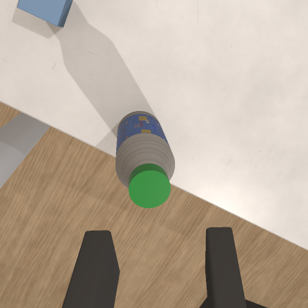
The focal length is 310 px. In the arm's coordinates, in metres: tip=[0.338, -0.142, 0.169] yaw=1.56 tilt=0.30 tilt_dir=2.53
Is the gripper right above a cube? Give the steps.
Cube: at (47, 9)
Where the gripper would land: (135, 110)
Error right in the image ≈ -0.069 m
Error up in the image ≈ 0.100 m
Image right, in the arm's axes = (cos(yaw), sin(yaw)) = (cos(1.56), sin(1.56)) = (0.011, 1.000)
Image up, in the arm's axes = (-sin(yaw), cos(yaw)) = (-1.000, 0.011)
Move = error right × image right + error up × image up = -0.069 × (0.011, 1.000) + 0.100 × (-1.000, 0.011) = (-0.101, -0.068) m
New position = tip + move = (0.338, -0.142) + (-0.101, -0.068) = (0.237, -0.210) m
Distance to move = √((-0.101)² + (-0.068)²) = 0.122 m
Lined up (within 0.02 m)? 0.122 ≥ 0.02, so no
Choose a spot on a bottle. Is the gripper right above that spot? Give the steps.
Bottle: at (144, 159)
Where the gripper would land: (135, 110)
Error right in the image ≈ 0.001 m
Error up in the image ≈ -0.011 m
Image right, in the arm's axes = (cos(yaw), sin(yaw)) = (cos(1.56), sin(1.56)) = (0.011, 1.000)
Image up, in the arm's axes = (-sin(yaw), cos(yaw)) = (-1.000, 0.011)
Move = error right × image right + error up × image up = 0.001 × (0.011, 1.000) + (-0.011) × (-1.000, 0.011) = (0.011, 0.001) m
New position = tip + move = (0.338, -0.142) + (0.011, 0.001) = (0.349, -0.141) m
Distance to move = √(0.011² + 0.001²) = 0.011 m
Lined up (within 0.02 m)? 0.011 < 0.02, so yes
